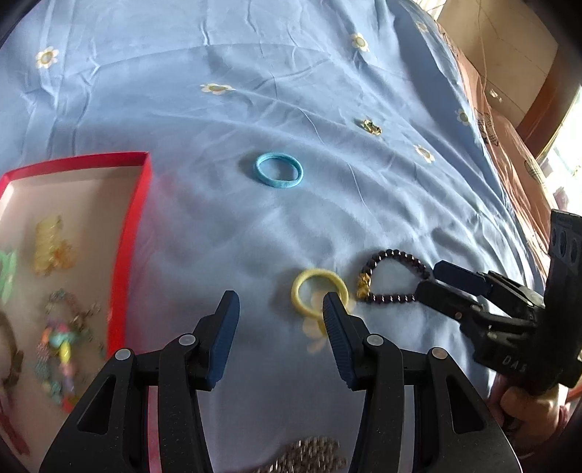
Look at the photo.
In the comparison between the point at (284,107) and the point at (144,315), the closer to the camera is the point at (144,315).
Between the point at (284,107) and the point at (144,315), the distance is 26 cm.
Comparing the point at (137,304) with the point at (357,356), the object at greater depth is the point at (137,304).
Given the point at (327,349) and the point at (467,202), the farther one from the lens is the point at (467,202).
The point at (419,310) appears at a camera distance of 16 cm.
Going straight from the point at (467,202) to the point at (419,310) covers 21 cm.
